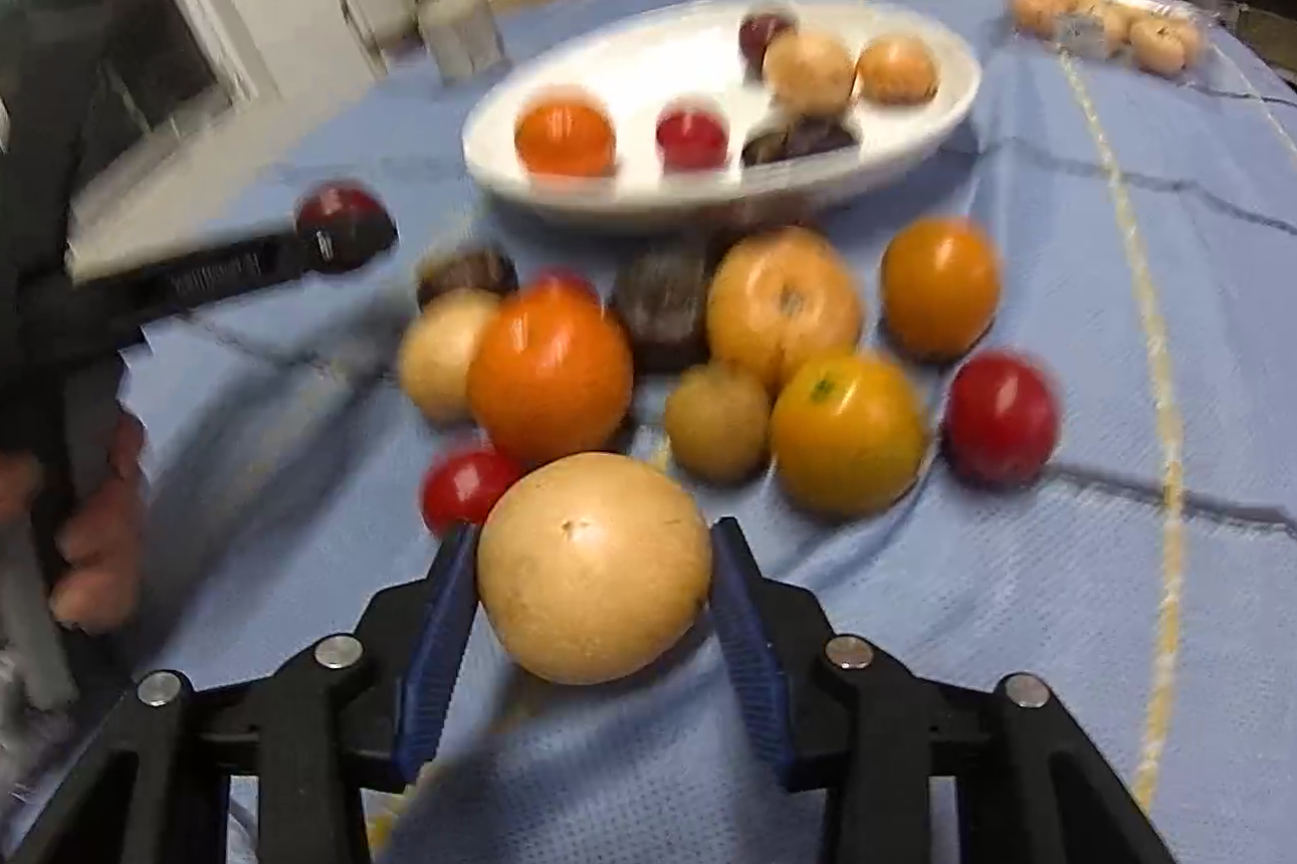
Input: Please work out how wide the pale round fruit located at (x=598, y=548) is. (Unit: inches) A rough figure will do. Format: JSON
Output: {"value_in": 2}
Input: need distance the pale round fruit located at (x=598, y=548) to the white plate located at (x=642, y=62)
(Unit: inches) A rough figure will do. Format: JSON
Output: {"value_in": 14}
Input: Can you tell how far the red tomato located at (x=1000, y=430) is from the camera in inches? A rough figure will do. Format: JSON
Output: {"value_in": 5}
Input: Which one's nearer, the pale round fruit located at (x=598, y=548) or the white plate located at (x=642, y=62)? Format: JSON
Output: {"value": "pale round fruit"}
